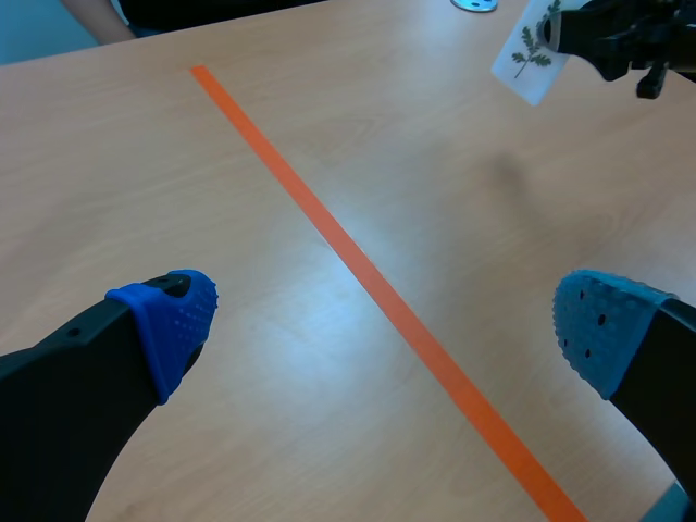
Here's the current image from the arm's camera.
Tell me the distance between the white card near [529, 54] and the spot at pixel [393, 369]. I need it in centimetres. The spot at pixel [393, 369] lies at a distance from the white card near [529, 54] of about 31.8 centimetres.
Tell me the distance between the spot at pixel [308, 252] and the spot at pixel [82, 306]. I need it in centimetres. The spot at pixel [82, 306] lies at a distance from the spot at pixel [308, 252] of about 17.2 centimetres.
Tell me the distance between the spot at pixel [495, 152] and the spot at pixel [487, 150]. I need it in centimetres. The spot at pixel [487, 150] lies at a distance from the spot at pixel [495, 152] of about 0.8 centimetres.
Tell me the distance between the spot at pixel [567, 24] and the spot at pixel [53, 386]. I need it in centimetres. The spot at pixel [53, 386] lies at a distance from the spot at pixel [567, 24] of about 42.2 centimetres.
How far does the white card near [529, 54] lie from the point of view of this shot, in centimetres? The z-distance from the camera to the white card near [529, 54] is 39.6 centimetres.
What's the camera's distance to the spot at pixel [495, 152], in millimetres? The distance between the lens and the spot at pixel [495, 152] is 443 millimetres.
